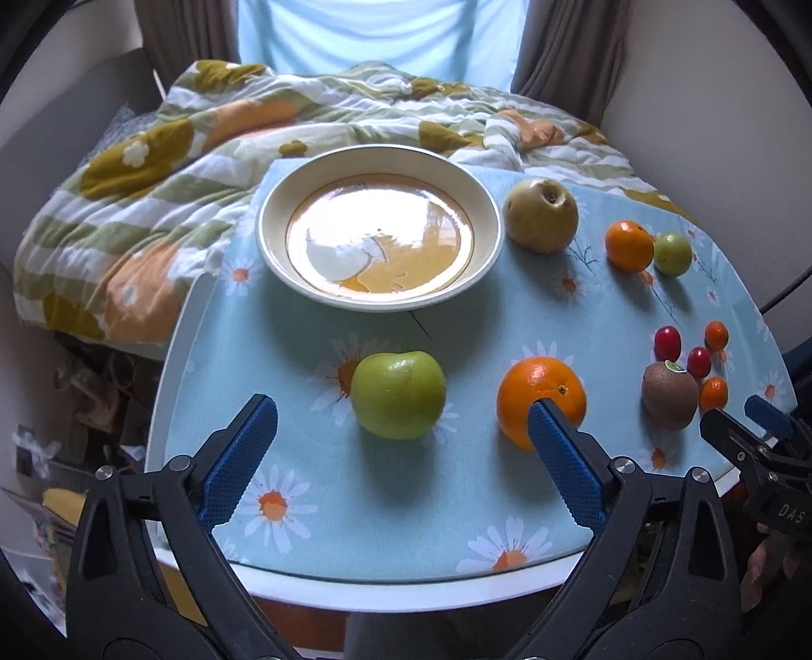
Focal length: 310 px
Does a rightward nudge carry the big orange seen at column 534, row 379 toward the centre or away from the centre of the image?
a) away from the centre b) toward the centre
a
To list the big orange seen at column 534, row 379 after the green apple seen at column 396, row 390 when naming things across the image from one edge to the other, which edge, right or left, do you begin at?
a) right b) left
b
